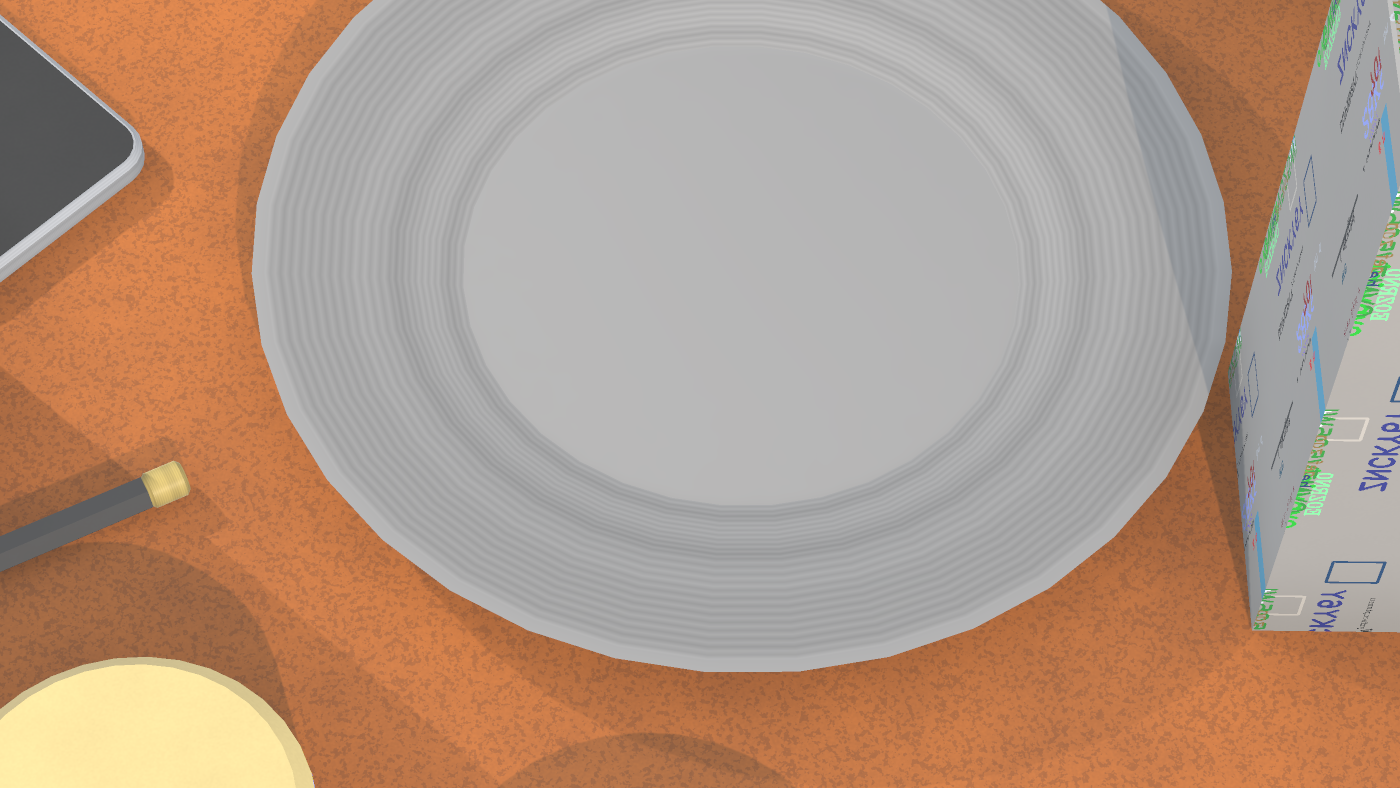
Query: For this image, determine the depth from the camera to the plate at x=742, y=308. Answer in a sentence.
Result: In camera coordinates, the plate at x=742, y=308 has a depth of 0.83 m.
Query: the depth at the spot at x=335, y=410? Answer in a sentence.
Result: The distance from the camera to the spot at x=335, y=410 comes out to 0.80 m.
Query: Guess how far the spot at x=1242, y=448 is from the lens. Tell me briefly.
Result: The spot at x=1242, y=448 sits 0.80 m from the camera.
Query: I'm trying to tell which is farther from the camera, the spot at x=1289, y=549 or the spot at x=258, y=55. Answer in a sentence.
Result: Between the spot at x=1289, y=549 and the spot at x=258, y=55, the greater distance from the camera belongs to the spot at x=258, y=55.
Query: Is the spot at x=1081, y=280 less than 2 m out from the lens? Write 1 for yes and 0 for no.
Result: 1
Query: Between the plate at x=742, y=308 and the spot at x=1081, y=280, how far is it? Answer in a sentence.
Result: distance from the spot at x=1081, y=280 to the plate at x=742, y=308 is roughly 0.09 m
